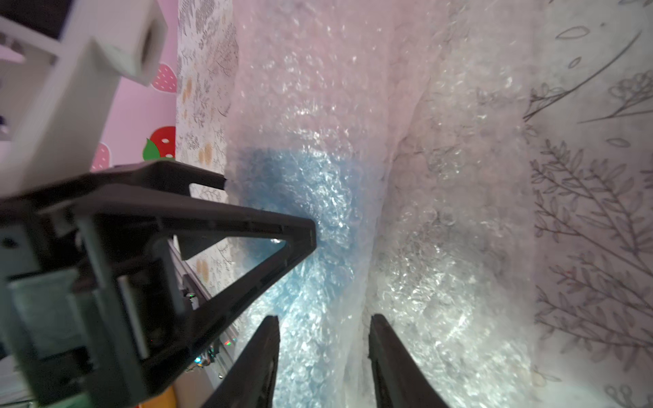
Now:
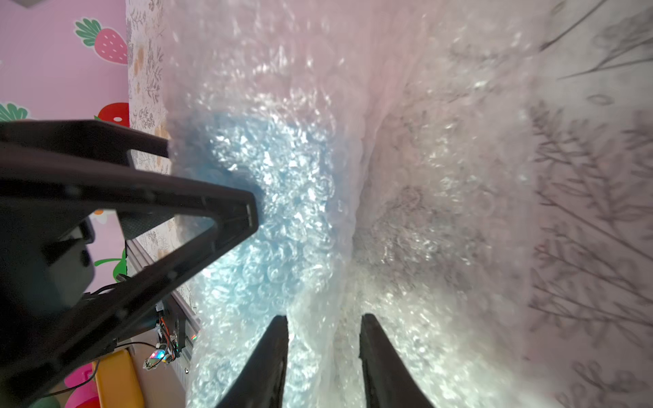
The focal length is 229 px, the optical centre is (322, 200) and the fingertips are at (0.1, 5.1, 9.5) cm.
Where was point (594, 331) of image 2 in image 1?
[624, 356]
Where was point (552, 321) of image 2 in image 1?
[582, 344]
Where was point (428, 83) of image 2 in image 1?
[438, 117]
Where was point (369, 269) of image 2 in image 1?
[391, 278]
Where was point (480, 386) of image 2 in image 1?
[500, 382]
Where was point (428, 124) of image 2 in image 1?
[438, 151]
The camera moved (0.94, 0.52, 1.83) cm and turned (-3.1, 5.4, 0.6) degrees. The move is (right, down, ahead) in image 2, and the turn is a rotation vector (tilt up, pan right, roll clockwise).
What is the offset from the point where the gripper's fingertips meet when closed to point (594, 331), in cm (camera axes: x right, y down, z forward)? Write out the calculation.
Match in image 1: (624, 356)
Lens distortion: small
Corrected for the turn = (624, 356) rotated by (3.1, -5.4, -0.6) degrees = (565, 321)
Shift in x = 565 - 594 = -29 px
Pixels from centre = 565 - 322 = 243 px
Depth = (focal length * move right - pixels from centre * move ahead) / shift = (229 * 0.94 - 243 * 1.83) / (-29) = (215.26 - 444.69) / (-29) = -229.43 / (-29) = 7.9 cm
Right of the camera ≈ 9.4 cm
Down from the camera ≈ 4.3 cm
Offset = (right, down, depth) - fingertips = (9.4, 4.3, 7.9) - (0.1, 5.1, 9.5) = (9.3, -0.8, -1.6) cm
Would the fingertips close on that exact spot? no
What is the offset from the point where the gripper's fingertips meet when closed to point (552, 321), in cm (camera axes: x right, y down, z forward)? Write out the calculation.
Match in image 1: (582, 344)
Lens distortion: small
Corrected for the turn = (582, 344) rotated by (3.1, -5.4, -0.6) degrees = (532, 313)
Shift in x = 532 - 552 = -20 px
Pixels from centre = 532 - 322 = 210 px
Depth = (focal length * move right - pixels from centre * move ahead) / shift = (229 * 0.94 - 210 * 1.83) / (-20) = (215.26 - 384.3) / (-20) = -169.04 / (-20) = 8.5 cm
Right of the camera ≈ 8.6 cm
Down from the camera ≈ 4.2 cm
Offset = (right, down, depth) - fingertips = (8.6, 4.2, 8.5) - (0.1, 5.1, 9.5) = (8.5, -0.9, -1.0) cm
Would the fingertips close on that exact spot? no
